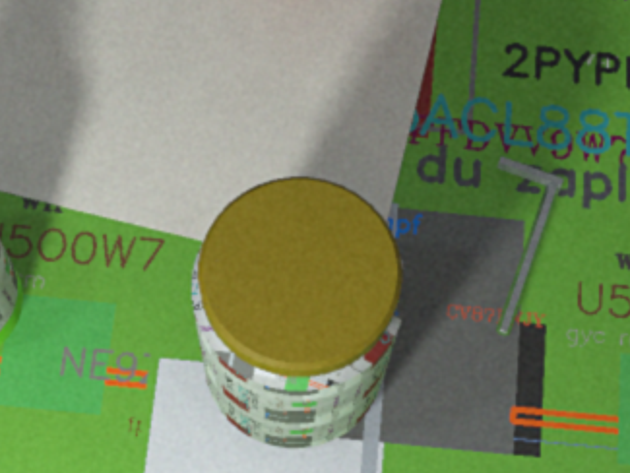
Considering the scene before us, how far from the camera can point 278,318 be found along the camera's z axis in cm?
50.1

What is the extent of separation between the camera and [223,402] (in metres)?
0.590

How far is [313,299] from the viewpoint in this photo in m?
0.504

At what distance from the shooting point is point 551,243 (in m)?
0.659

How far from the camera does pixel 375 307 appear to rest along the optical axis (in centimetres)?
50.4
